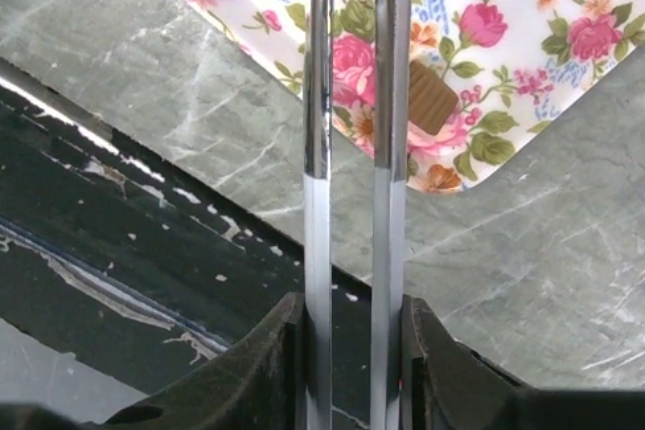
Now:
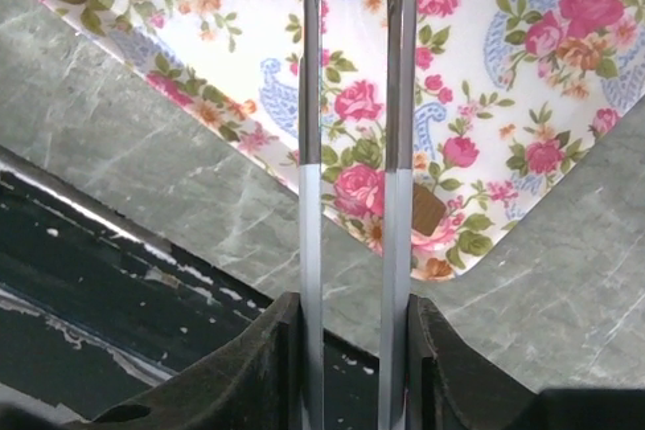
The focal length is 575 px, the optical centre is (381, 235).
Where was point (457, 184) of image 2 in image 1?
[476, 70]
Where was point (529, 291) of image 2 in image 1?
[553, 215]
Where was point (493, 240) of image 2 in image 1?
[515, 145]
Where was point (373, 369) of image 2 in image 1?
[358, 297]
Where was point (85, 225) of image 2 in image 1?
[2, 98]
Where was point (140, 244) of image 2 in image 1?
[73, 126]
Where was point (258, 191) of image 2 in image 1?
[219, 64]
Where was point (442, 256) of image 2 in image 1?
[448, 162]
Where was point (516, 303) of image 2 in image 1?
[535, 228]
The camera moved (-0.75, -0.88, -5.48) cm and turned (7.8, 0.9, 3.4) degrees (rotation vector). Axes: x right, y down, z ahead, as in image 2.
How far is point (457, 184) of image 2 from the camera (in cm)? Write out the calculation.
Same point in image 1: (476, 70)
Lens distortion: small
With the camera's turn undone = (476, 70) rotated by (-7.8, -0.9, -3.4) degrees = (457, 147)
Parallax in y = 147 − 184 = -37 px
Pixels from centre = 147 − 235 = -88 px
Depth = (focal length × move down − pixels from centre × move ahead) / parallax = (575 × (-0.88) − (-88) × (-5.48)) / (-37) = (-506 − 482.24) / (-37) = -988.24 / (-37) = 26.7 cm
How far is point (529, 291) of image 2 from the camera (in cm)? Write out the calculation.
Same point in image 1: (553, 215)
Lens distortion: small
With the camera's turn undone = (553, 215) rotated by (-7.8, -0.9, -3.4) degrees = (545, 283)
Parallax in x = 545 − 529 = 16 px
Pixels from centre = 545 − 381 = 164 px
Depth = (focal length × move right − pixels from centre × move ahead) / parallax = (575 × (-0.75) − 164 × (-5.48)) / 16 = (-431.25 − (-898.72)) / 16 = 467.47 / 16 = 29.2 cm
